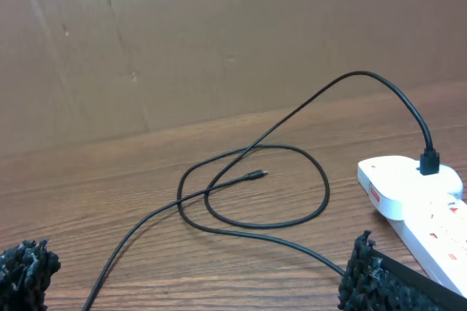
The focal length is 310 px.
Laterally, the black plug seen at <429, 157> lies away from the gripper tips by 20.0 cm right.
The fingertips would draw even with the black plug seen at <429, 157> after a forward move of 16.9 cm.
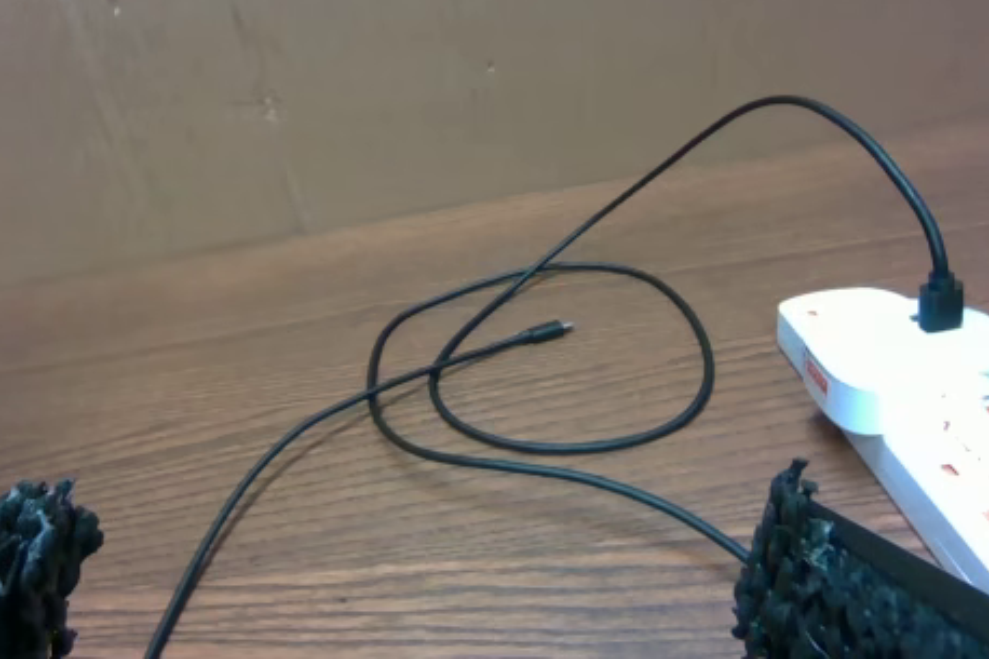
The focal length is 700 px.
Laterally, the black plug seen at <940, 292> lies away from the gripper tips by 20.0 cm right.
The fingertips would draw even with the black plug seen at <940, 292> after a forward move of 16.9 cm.
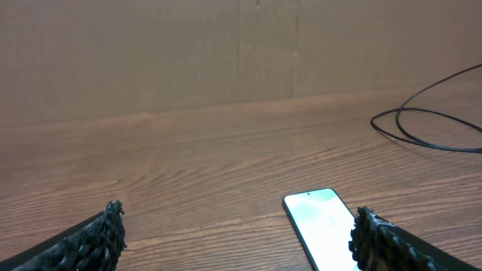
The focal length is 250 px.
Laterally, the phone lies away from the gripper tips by 9.8 cm right.
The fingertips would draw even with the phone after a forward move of 15.6 cm.
